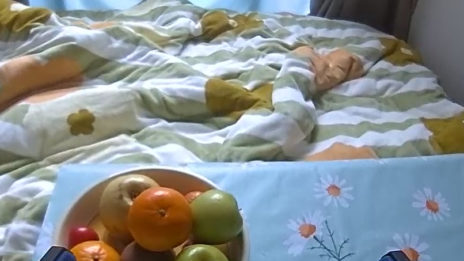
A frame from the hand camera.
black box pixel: black box not visible
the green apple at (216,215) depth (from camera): 327 millimetres
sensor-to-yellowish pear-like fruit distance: 336 millimetres
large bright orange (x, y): (159,217)
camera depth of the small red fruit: 336 millimetres
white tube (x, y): not in view
